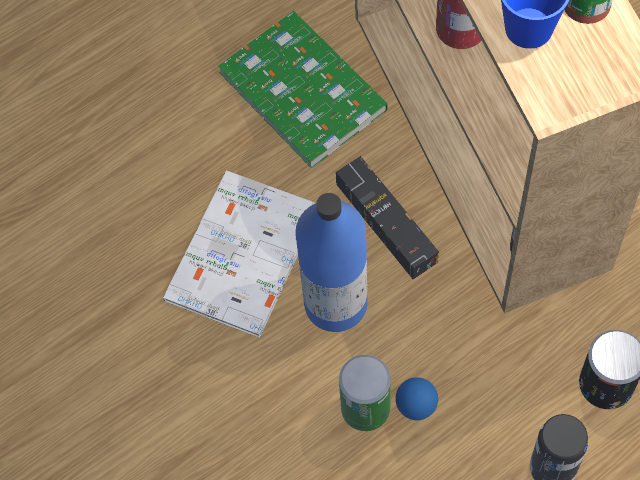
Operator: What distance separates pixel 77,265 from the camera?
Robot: It's 2.14 m away.
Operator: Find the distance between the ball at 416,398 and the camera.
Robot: Depth: 1.98 m.
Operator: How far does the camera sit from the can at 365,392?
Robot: It's about 1.92 m away.
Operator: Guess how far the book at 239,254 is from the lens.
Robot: Estimated at 2.12 m.
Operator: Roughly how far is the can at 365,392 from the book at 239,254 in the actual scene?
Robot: About 0.32 m, straight-line.
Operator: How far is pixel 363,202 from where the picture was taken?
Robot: Approximately 2.12 m.
